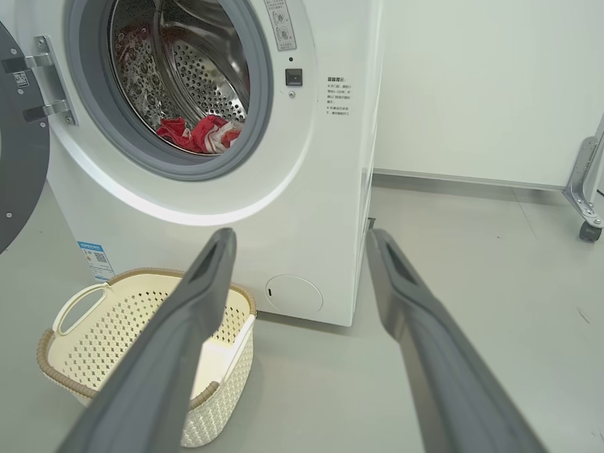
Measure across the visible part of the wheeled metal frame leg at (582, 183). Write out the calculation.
Real size ≈ 23.1 cm
Endpoints: (580, 151), (587, 240)
Size in pixels = √((587 - 580)² + (240 - 151)²) = 89 px
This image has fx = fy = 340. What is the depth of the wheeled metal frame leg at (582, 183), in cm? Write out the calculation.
Distance = focal length × real size / size in pixels = 340 × 23.1 / 89 = 88.2 cm
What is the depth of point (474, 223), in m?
0.906
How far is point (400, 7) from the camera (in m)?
0.794
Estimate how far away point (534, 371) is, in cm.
53.8
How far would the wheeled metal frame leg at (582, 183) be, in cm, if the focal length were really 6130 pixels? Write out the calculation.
Distance = focal length × real size / size in pixels = 6130 × 23.1 / 89 = 1591.0 cm
